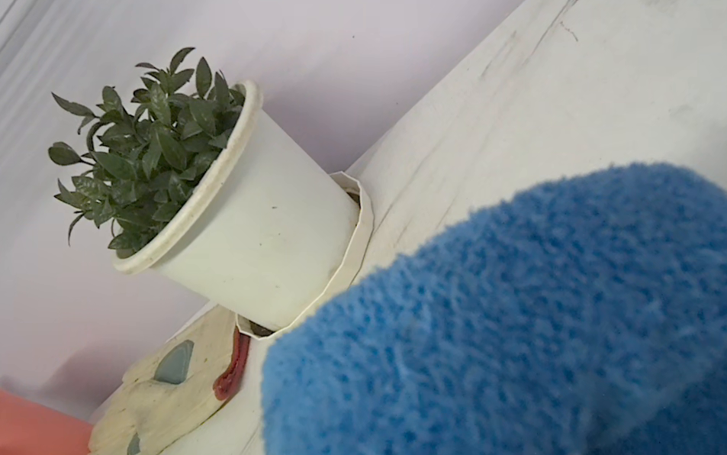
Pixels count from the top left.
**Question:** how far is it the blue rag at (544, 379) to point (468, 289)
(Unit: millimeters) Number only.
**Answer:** 14

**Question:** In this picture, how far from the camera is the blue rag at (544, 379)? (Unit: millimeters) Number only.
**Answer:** 60

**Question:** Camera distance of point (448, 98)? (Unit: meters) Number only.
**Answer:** 0.471

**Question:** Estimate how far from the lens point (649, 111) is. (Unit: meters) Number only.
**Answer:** 0.298

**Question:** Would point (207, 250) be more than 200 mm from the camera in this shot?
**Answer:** yes

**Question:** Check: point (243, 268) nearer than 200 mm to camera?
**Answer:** no

